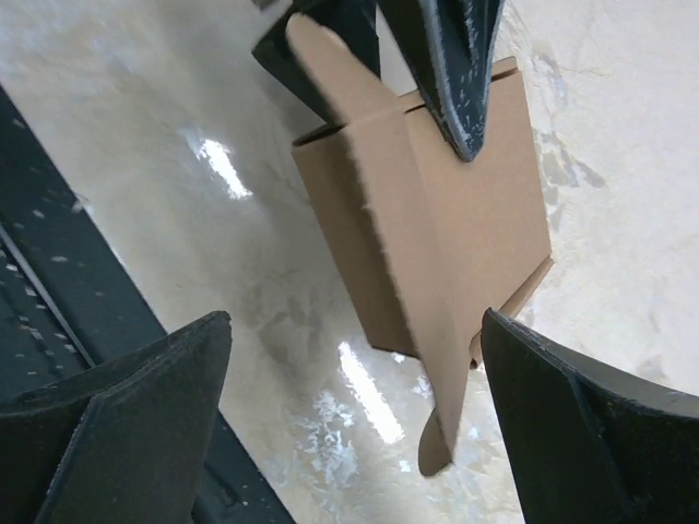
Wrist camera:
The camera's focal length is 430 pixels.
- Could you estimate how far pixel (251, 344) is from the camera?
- roughly 24.9 centimetres
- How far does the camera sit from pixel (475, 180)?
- roughly 18.4 centimetres
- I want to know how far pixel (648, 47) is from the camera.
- roughly 38.7 centimetres
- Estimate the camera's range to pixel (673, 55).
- roughly 39.8 centimetres
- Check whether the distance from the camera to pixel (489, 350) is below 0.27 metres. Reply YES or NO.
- YES
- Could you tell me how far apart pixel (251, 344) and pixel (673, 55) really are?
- roughly 45.7 centimetres
